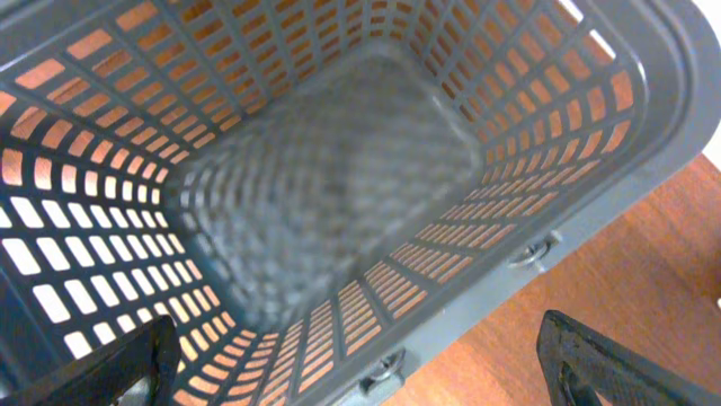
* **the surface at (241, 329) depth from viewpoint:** 421 millimetres
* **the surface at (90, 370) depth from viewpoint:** 66 millimetres
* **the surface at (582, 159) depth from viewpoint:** 265 millimetres
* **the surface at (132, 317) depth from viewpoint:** 281 millimetres
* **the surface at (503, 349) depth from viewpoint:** 461 millimetres
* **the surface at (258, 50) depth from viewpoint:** 355 millimetres
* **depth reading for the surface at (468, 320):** 194 millimetres
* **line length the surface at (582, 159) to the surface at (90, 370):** 296 millimetres
